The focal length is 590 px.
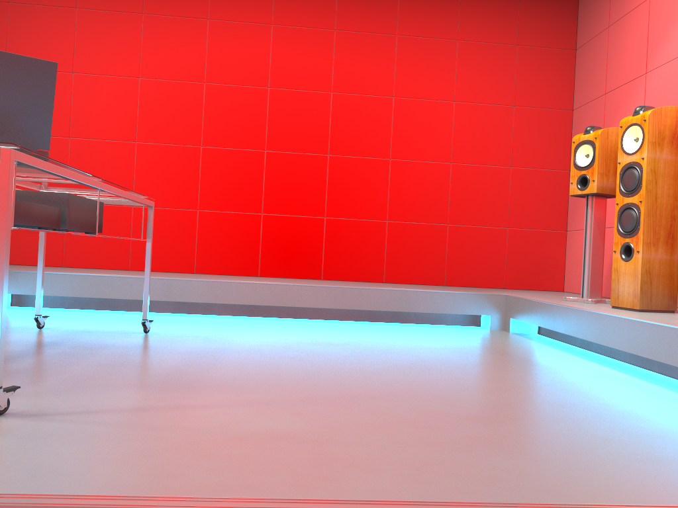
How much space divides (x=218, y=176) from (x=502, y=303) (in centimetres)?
235

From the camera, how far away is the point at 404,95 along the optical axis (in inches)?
186

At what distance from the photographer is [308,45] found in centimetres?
467

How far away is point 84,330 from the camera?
3009mm

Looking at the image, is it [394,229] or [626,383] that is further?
[394,229]

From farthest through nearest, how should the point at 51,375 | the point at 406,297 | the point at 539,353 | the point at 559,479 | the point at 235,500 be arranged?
the point at 406,297 → the point at 539,353 → the point at 51,375 → the point at 559,479 → the point at 235,500

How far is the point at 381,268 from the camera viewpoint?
4716 millimetres

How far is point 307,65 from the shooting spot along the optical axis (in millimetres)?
4668

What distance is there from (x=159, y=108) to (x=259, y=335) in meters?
2.34

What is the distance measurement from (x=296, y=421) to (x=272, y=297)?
7.57 ft

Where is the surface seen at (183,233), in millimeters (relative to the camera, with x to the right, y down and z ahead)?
(-1218, -158, 4588)

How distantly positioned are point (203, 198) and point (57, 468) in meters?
3.58

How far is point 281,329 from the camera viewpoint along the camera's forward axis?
11.3 feet

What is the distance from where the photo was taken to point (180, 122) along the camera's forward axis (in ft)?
15.0

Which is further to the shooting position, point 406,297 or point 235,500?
point 406,297

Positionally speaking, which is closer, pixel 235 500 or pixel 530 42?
pixel 235 500

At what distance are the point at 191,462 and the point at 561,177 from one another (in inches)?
170

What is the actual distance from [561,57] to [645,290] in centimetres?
266

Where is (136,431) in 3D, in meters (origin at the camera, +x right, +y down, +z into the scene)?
(-0.49, 0.43, 1.42)

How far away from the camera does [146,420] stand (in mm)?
1512

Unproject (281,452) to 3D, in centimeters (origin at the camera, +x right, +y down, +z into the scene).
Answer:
(-13, 45, 132)

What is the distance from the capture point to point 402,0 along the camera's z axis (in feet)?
15.5

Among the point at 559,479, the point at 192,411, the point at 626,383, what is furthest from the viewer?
the point at 626,383
